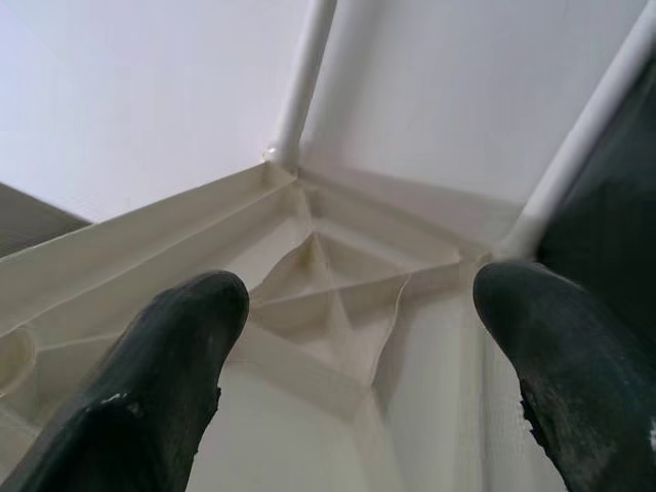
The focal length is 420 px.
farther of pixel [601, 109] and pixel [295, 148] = pixel [295, 148]
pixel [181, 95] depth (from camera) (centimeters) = 56.5
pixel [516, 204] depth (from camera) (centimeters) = 52.3
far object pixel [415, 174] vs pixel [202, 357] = pixel [415, 174]
